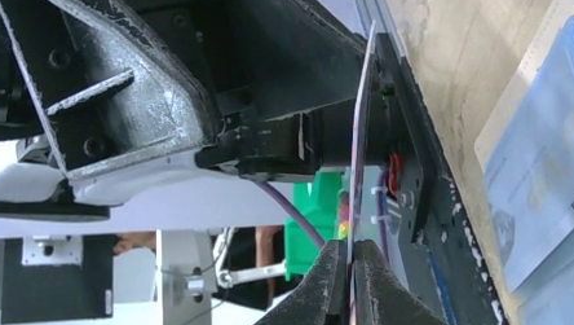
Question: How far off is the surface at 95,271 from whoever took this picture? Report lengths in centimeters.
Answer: The estimated depth of the surface at 95,271 from the camera is 127.5 centimeters.

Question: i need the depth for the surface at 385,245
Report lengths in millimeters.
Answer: In camera coordinates, the surface at 385,245 has a depth of 507 millimeters.

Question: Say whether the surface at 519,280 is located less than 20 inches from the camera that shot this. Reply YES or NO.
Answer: YES

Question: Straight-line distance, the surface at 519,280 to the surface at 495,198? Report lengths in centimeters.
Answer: A string stretched from the surface at 519,280 to the surface at 495,198 would measure 3.8 centimeters.

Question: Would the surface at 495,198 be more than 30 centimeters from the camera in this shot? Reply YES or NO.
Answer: NO

